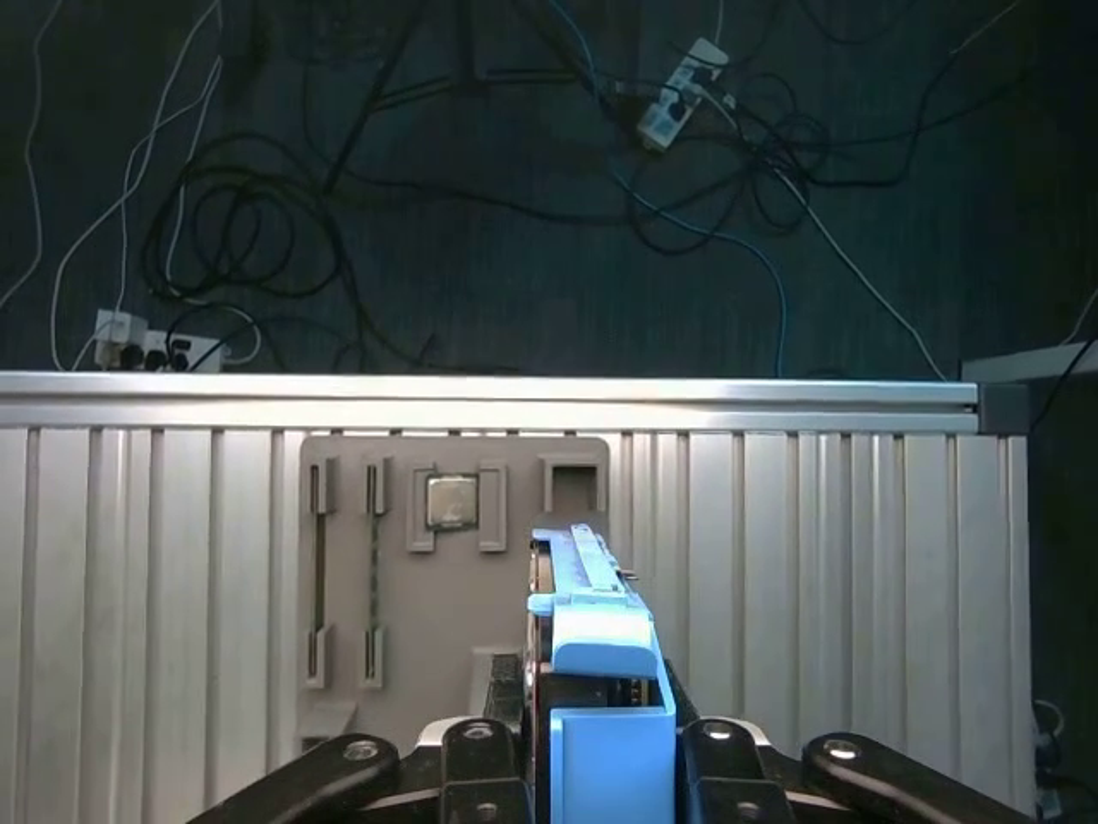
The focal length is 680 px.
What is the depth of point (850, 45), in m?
1.360
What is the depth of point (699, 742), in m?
0.105
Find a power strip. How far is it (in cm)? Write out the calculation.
Location: (664, 119)
Opposite edges: (647, 144), (714, 47)
Size in the image = √((714 − 647)² + (144 − 47)²) = 118 px
True size ≈ 24.4 cm
Depth = focal length × true size / size in the image = 680 × 24.4 / 118 = 140.6 cm
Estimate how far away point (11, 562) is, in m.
0.442
